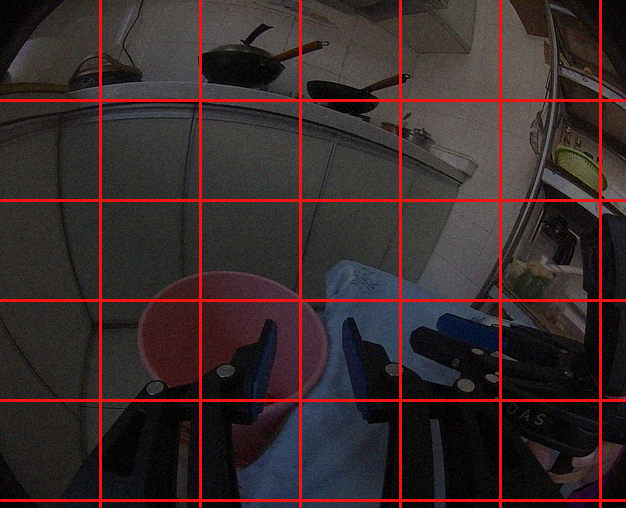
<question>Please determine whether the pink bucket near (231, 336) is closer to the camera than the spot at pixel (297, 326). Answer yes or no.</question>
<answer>no</answer>
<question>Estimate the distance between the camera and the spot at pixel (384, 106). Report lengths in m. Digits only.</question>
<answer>1.182</answer>
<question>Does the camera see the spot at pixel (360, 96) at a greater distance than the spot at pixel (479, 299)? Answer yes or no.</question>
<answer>yes</answer>
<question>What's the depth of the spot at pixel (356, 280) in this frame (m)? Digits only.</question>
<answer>0.405</answer>
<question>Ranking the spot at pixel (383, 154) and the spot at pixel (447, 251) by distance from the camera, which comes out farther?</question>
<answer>spot at pixel (447, 251)</answer>
